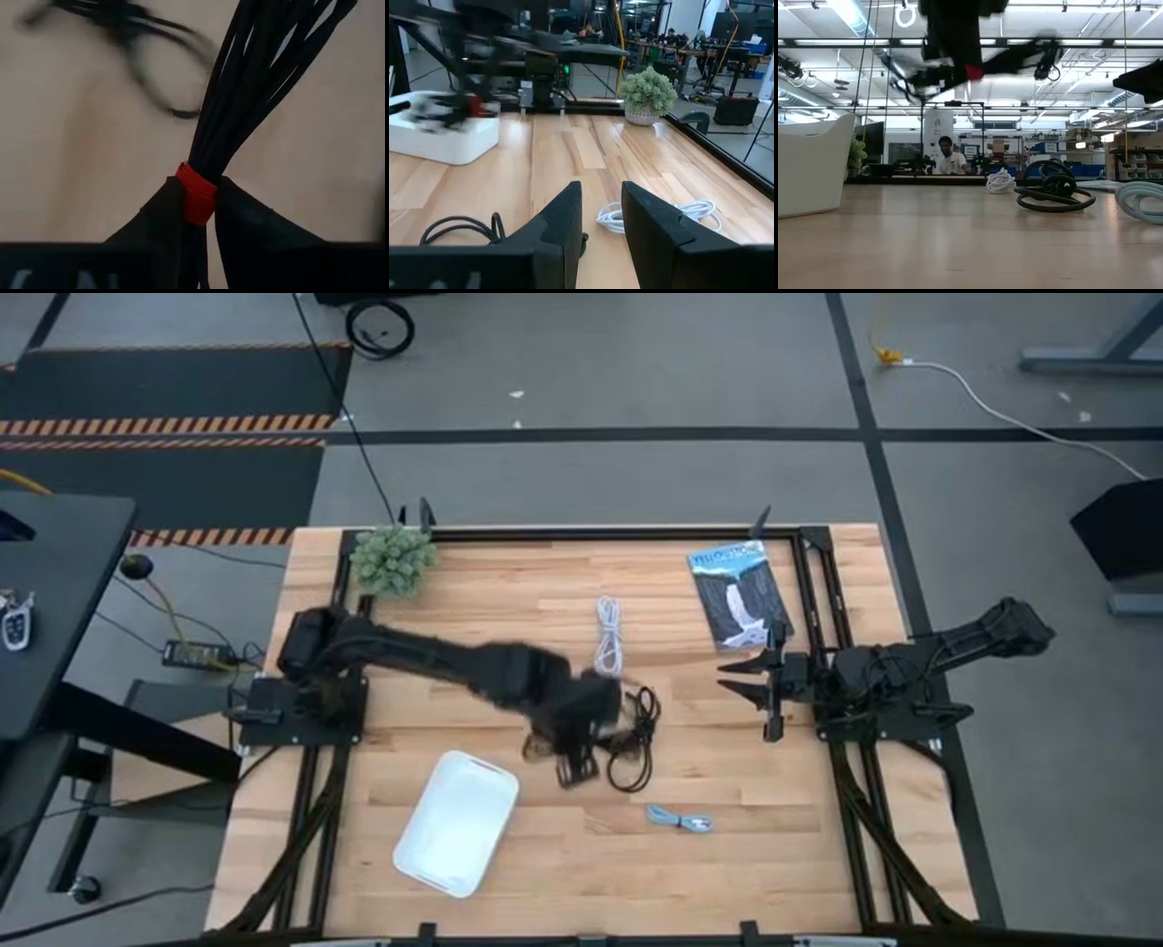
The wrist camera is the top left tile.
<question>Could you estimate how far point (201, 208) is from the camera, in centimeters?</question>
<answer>Looks like 9.5 cm.</answer>
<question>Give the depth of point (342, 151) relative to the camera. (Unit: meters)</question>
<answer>Estimated at 0.296 m.</answer>
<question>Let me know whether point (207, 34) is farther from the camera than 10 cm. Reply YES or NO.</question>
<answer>YES</answer>
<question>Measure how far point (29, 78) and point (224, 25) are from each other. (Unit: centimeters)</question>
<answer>About 17.9 cm.</answer>
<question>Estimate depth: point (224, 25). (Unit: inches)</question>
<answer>Its depth is about 10.1 in.</answer>
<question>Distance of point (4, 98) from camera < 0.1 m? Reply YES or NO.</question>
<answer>NO</answer>
